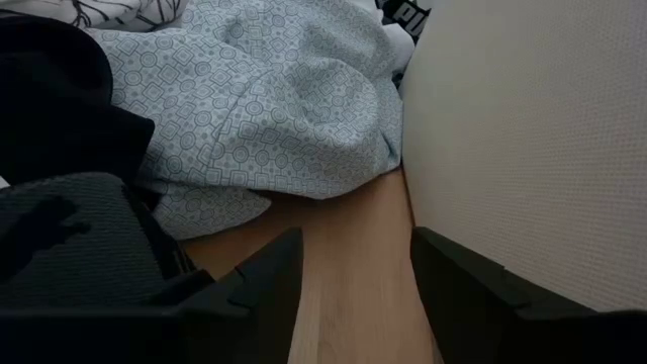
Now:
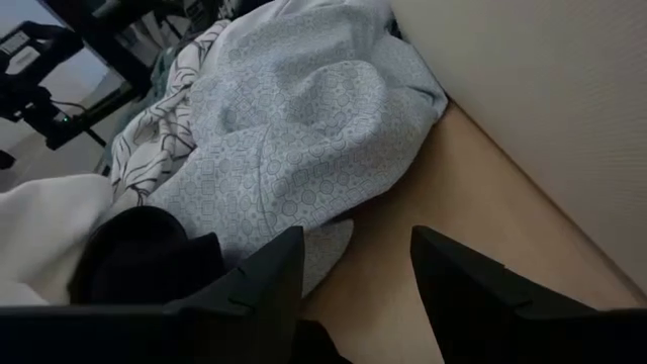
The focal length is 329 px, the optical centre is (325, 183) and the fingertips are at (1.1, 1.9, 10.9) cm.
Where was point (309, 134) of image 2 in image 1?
[296, 106]
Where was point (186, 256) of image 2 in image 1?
[110, 124]
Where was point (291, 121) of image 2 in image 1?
[289, 82]
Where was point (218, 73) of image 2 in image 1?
out of view
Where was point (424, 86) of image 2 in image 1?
[391, 140]
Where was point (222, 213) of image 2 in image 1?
[167, 109]
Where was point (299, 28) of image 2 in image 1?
[340, 13]
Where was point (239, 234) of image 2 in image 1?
[173, 141]
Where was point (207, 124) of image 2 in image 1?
[209, 17]
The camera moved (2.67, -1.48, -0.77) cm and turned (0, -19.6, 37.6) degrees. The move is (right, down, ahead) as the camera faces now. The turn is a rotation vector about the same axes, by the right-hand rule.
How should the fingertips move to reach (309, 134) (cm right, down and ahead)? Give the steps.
Same point in image 1: (296, 106)
Lens distortion: small
Without the rotation = (296, 106) rotated by (0, 19.6, -37.6) degrees = (360, 104)
Parallax in x = 360 - 309 = 51 px
Pixels from centre = 360 - 325 = 35 px
Depth = (focal length · move right - pixels from centre · move ahead) / parallax = (329 · 2.67 - 35 · (-0.77)) / 51 = (878.43 - (-26.95)) / 51 = 905.38 / 51 = 17.8 cm
Right of the camera = (x - centre x) · depth / focal length = (309 - 325) · 17.8 / 329 = -0.9 cm
Down from the camera = (y - centre y) · depth / focal length = (134 - 183) · 17.8 / 329 = -2.7 cm
Offset = (right, down, depth) - fingertips = (-0.9, -2.7, 17.8) - (1.1, 1.9, 10.9) = (-2.0, -4.6, 6.9) cm
If I closed now, would that point be between the fingertips? no
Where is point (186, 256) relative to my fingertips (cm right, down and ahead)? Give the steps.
Same point in image 1: (110, 124)
Lens distortion: small
Without the rotation = (110, 124) rotated by (0, 19.6, -37.6) degrees = (247, 223)
Parallax in x = 247 - 186 = 61 px
Pixels from centre = 247 - 325 = -78 px
Depth = (focal length · move right - pixels from centre · move ahead) / parallax = (329 · 2.67 - (-78) · (-0.77)) / 61 = (878.43 - 60.06) / 61 = 818.37 / 61 = 13.4 cm
Right of the camera = (x - centre x) · depth / focal length = (186 - 325) · 13.4 / 329 = -5.7 cm
Down from the camera = (y - centre y) · depth / focal length = (256 - 183) · 13.4 / 329 = 3.0 cm
Offset = (right, down, depth) - fingertips = (-5.7, 3.0, 13.4) - (1.1, 1.9, 10.9) = (-6.8, 1.1, 2.5) cm
If I closed now, would that point be between the fingertips? no
